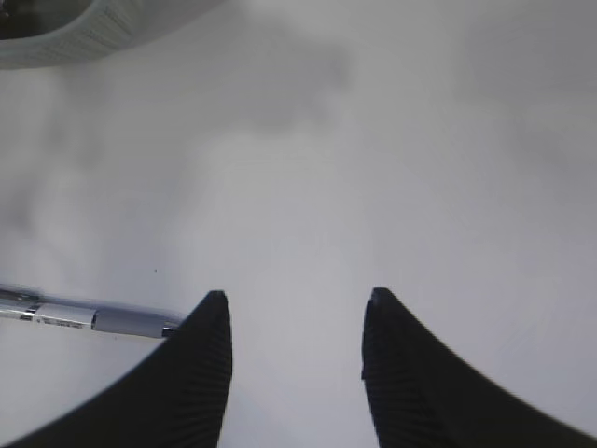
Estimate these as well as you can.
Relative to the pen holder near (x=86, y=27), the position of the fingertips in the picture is lower.
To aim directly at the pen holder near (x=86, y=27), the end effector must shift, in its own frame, up.
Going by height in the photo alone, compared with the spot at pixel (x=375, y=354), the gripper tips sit higher.
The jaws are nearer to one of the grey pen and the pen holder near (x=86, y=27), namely the pen holder.
